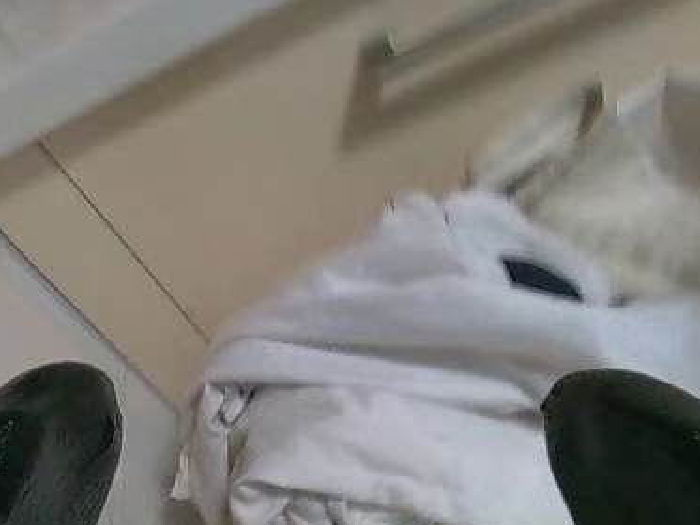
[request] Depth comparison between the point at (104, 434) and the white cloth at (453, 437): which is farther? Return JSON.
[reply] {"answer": "white cloth at (453, 437)"}
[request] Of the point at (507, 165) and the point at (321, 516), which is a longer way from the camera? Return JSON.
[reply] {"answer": "point at (507, 165)"}
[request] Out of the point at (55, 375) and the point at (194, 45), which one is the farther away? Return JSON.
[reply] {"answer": "point at (194, 45)"}
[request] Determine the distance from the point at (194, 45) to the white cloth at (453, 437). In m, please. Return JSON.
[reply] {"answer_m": 0.237}
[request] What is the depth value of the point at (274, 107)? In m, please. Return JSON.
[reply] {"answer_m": 0.438}
